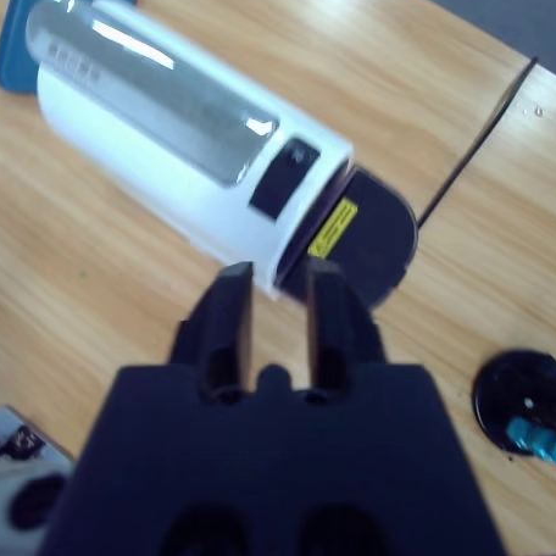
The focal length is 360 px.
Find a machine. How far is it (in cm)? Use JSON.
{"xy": [184, 133], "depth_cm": 20.9}
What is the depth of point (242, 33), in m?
0.453
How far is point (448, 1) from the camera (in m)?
1.250
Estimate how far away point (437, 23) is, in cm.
44.5
